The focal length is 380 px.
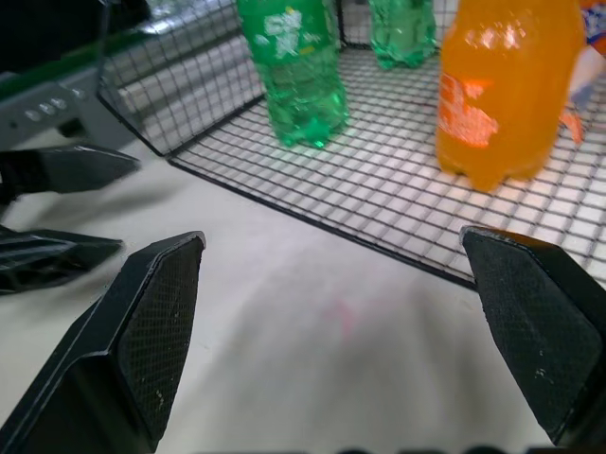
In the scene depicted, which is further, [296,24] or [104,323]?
[296,24]

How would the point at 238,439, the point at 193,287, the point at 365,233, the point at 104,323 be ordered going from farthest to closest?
1. the point at 365,233
2. the point at 238,439
3. the point at 193,287
4. the point at 104,323

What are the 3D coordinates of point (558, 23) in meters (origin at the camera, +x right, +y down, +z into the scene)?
(0.114, -0.090, 0.163)

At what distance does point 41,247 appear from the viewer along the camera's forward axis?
0.479 feet

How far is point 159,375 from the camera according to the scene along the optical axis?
0.072 m

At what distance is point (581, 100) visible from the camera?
0.238 meters

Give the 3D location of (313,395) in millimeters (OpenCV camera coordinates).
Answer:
(6, 65, 142)

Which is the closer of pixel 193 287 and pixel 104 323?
pixel 104 323

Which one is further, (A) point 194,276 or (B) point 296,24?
(B) point 296,24

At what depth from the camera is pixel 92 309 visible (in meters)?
0.065

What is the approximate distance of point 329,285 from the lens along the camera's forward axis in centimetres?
18.3

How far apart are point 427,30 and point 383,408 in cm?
33.9

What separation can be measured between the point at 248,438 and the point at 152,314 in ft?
0.291

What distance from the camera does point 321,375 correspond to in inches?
5.84

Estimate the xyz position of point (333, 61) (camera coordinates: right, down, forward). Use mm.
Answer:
(25, -119, 269)

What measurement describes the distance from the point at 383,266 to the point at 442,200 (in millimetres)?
59

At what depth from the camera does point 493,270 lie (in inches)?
3.44

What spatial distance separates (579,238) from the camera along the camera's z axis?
0.173 meters

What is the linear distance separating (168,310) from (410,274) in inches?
5.07

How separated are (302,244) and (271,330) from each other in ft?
0.182

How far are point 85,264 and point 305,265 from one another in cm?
10.2

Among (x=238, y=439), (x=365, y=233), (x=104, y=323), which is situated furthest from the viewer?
(x=365, y=233)

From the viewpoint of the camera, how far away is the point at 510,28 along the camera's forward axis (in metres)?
0.158
